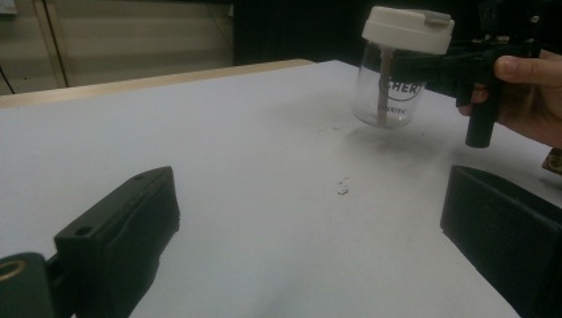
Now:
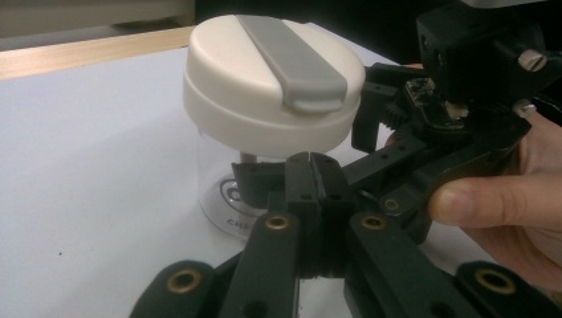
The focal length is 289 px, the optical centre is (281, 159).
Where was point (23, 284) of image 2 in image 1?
[193, 166]
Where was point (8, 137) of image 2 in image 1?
[161, 112]
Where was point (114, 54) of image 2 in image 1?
[200, 80]
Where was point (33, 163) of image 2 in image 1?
[178, 123]
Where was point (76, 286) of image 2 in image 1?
[219, 170]
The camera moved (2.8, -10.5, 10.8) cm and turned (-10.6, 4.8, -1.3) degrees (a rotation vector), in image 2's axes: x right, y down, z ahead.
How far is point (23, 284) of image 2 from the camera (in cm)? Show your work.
Same point in image 1: (193, 166)
Lens distortion: small
Corrected for the turn = (193, 166) rotated by (10.6, -4.8, 1.3) degrees = (165, 109)
Disparity in y = 109 − 284 = -175 px
Pixels from centre = 109 − 159 = -50 px
Depth = (focal length × move down − pixels from centre × move ahead) / disparity = (289 × (-10.5) − (-50) × 10.8) / (-175) = (-3034.5 − (-540)) / (-175) = -2494.5 / (-175) = 14.3 cm
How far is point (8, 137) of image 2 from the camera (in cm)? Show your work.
Same point in image 1: (161, 112)
Lens distortion: small
Corrected for the turn = (161, 112) rotated by (10.6, -4.8, 1.3) degrees = (126, 48)
Disparity in x = 126 − 8 = 118 px
Pixels from centre = 126 − 281 = -155 px
Depth = (focal length × move right − pixels from centre × move ahead) / disparity = (289 × 2.8 − (-155) × 10.8) / 118 = (809.2 − (-1674)) / 118 = 2483.2 / 118 = 21.0 cm
